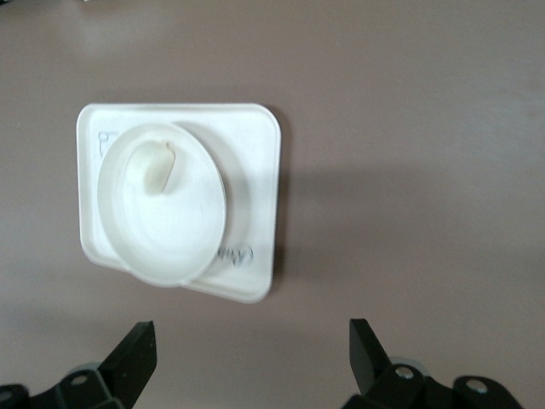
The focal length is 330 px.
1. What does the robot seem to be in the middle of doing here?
Handling or stacking white dishes
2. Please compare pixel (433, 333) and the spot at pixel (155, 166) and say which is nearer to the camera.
pixel (433, 333)
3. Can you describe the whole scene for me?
A round white dish with a small pale item on it rests on a white rectangular tray with rounded corners and some handwritten marks. They sit on a plain brownish-grey surface. Two black gripper fingers reach in from the bottom of the view.
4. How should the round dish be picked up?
Grip its rim gently and keep it level
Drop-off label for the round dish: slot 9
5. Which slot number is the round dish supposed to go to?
Slot 9
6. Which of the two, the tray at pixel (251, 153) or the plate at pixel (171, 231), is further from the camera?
plate
